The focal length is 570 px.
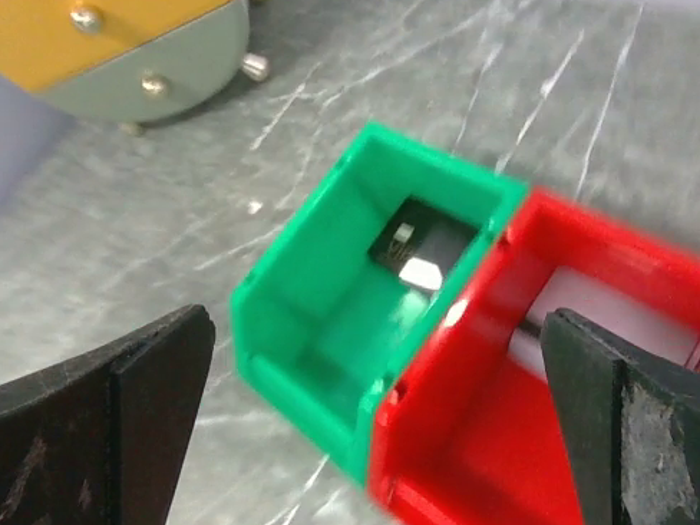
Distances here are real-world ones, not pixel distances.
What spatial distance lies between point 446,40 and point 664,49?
0.174m

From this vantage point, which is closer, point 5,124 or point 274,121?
point 274,121

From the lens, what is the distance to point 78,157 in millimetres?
634

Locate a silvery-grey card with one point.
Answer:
(603, 319)

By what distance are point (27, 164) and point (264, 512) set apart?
1.687 feet

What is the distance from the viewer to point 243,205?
48.8 centimetres

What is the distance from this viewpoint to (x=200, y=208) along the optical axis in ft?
1.672

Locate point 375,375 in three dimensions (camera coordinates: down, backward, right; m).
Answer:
(0.072, -0.364, 0.017)

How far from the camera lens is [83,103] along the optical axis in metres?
0.539

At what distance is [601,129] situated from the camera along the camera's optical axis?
37.1 centimetres

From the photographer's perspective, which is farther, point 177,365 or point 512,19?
point 512,19

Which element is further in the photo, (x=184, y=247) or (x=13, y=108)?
(x=13, y=108)

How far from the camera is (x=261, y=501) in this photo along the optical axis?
1.189ft

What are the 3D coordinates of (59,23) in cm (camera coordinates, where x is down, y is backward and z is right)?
(-19.1, -46.4, -23.2)

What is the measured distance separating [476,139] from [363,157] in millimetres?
109

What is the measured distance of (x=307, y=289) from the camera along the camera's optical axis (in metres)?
0.369

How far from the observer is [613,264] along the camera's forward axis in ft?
0.900

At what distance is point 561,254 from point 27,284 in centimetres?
50.3
